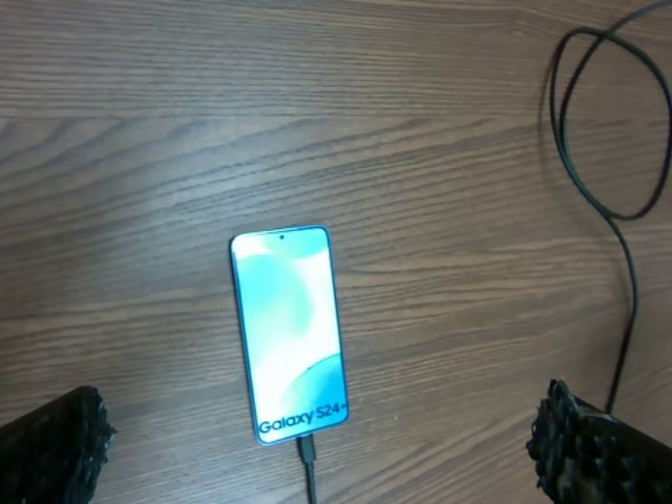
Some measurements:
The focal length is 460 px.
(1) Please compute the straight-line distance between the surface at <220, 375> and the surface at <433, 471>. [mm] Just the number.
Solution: 215
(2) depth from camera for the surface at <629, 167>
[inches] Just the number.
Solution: 20
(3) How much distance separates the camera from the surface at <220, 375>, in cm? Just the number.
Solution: 33
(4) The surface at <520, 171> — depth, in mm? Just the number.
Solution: 436
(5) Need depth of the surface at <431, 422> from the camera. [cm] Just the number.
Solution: 40
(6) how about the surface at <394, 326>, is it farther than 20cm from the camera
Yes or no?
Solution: yes
